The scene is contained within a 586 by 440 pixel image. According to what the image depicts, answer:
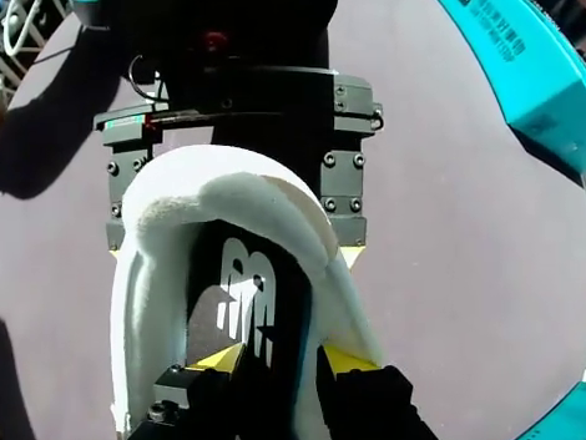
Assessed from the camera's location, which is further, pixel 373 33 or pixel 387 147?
pixel 373 33

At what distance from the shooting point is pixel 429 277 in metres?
0.174

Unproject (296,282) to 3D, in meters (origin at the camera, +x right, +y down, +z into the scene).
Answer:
(0.001, 0.026, 0.109)

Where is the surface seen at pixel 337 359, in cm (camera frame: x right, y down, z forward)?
(1.7, 5.2, 8.8)

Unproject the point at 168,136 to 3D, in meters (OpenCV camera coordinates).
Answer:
(-0.090, -0.064, 0.172)

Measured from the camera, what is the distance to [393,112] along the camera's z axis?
205mm

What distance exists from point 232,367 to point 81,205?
0.166m

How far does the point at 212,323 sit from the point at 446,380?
0.624 ft

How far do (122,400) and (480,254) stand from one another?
0.261 meters

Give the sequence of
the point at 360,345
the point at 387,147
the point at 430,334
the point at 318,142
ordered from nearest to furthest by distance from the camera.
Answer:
the point at 360,345
the point at 318,142
the point at 430,334
the point at 387,147

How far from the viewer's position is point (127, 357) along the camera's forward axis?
67 mm

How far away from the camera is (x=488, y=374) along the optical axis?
0.537 ft

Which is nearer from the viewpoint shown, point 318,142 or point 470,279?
point 318,142

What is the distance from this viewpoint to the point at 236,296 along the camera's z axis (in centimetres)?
11.3

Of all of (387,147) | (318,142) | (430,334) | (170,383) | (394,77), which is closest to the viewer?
(170,383)

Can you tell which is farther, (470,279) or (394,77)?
(394,77)

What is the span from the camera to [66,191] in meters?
0.151

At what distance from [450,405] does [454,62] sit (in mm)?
384

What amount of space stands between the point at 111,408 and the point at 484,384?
320 millimetres

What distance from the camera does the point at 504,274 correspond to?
18.8 cm

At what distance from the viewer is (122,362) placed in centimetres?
6.5

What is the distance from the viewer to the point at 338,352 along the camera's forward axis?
0.094 m

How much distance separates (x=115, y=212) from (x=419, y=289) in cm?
19.6
